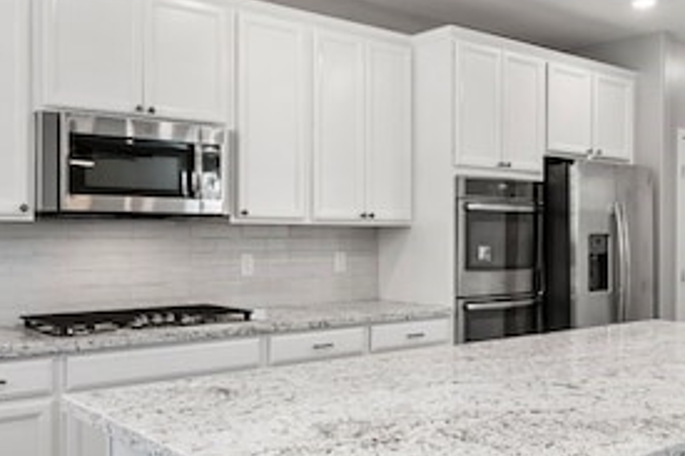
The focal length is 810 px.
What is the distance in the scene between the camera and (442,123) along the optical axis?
4388 mm

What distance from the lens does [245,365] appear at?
3444mm

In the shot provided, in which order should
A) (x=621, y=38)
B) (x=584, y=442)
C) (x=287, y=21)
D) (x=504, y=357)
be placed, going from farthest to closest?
1. (x=621, y=38)
2. (x=287, y=21)
3. (x=504, y=357)
4. (x=584, y=442)

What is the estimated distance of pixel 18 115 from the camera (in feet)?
10.4

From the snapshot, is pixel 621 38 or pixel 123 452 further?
pixel 621 38

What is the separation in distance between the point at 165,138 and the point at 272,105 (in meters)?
0.63

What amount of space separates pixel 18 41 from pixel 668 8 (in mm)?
3651

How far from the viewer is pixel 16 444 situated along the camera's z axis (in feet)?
9.47

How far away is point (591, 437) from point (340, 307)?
287 cm

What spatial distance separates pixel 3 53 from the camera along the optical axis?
313 centimetres

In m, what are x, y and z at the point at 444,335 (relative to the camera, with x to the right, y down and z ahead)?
(0.55, 0.57, 4.23)

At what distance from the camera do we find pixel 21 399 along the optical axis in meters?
2.89

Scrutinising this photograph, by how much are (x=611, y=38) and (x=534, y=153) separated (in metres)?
1.39

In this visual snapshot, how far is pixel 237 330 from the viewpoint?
3.39 m

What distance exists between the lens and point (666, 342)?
2682 millimetres

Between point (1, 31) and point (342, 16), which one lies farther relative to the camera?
point (342, 16)

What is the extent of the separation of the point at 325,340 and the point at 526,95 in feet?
6.63

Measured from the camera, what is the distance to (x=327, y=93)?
414 cm

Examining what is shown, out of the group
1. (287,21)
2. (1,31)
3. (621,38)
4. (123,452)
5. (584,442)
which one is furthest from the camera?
(621,38)

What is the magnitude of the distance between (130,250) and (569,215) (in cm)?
251

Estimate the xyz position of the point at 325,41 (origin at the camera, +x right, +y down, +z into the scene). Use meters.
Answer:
(-0.08, -0.94, 4.13)

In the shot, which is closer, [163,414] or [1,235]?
[163,414]

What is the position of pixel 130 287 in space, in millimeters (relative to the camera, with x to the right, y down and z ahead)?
(-974, 281, 3751)
